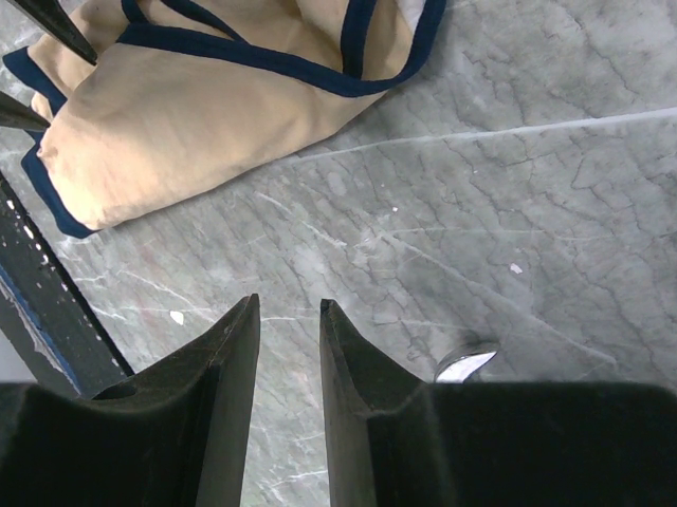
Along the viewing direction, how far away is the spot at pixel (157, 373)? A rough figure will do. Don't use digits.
Eight centimetres.
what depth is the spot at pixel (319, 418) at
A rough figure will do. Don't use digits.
Twenty-four centimetres.
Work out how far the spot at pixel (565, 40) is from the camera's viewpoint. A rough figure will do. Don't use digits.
Fourteen centimetres.
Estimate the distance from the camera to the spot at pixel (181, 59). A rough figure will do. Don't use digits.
Seventeen centimetres.
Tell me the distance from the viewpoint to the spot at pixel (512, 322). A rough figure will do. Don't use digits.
Eighteen centimetres.
